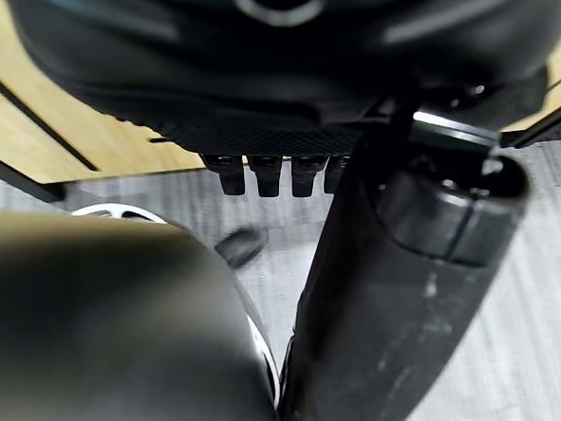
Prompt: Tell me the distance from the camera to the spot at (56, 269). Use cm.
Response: 6 cm

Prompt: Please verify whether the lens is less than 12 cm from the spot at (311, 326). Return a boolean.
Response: True

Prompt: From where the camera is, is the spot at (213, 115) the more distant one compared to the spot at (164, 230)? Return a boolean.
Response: False

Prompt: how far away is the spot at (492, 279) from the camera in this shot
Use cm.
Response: 5 cm

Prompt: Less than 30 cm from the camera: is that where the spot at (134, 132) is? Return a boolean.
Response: False

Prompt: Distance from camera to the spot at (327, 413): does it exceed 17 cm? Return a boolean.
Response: False

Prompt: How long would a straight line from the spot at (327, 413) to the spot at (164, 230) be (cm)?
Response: 8 cm

